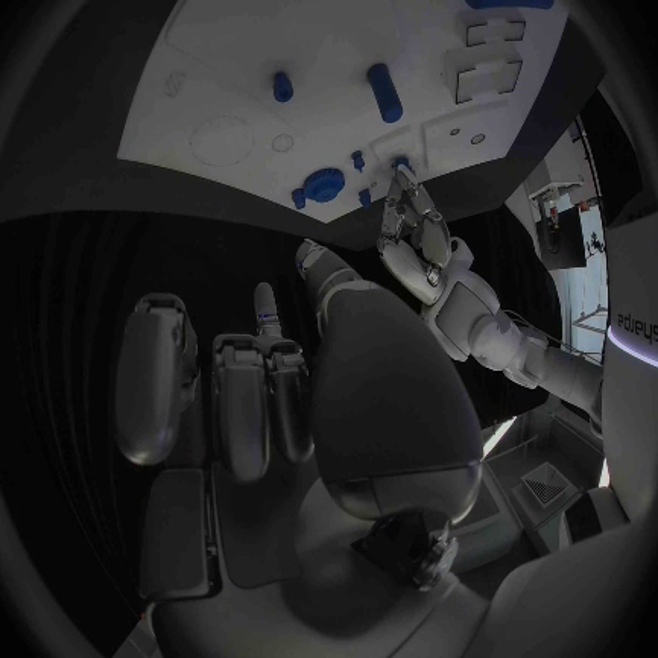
**Question:** How much farther than the spot at (x=397, y=161) is the spot at (x=354, y=205) from the camera? Round it.
**Answer:** Approximately 14 centimeters.

**Question:** In this image, which is closer: the spot at (x=318, y=213) or the spot at (x=330, y=102)?
**Answer:** The spot at (x=330, y=102), I think.

**Question:** the depth at the spot at (x=239, y=96)? Round it.
**Answer:** I'd estimate 11 centimeters.

**Question:** Is the spot at (x=382, y=190) more distant from the camera than 10 centimeters? Answer yes or no.
**Answer:** Yes

**Question:** Find the distance between the spot at (x=239, y=151) and the camera. Round it.
**Answer:** Depth: 16 centimeters.

**Question:** How far is the spot at (x=318, y=213) away from the spot at (x=330, y=102)? Round it.
**Answer:** Around 26 centimeters.

**Question:** Taking depth into account, what's the distance between the spot at (x=397, y=161) and the spot at (x=382, y=190)? Round it.
**Answer:** About 10 centimeters.

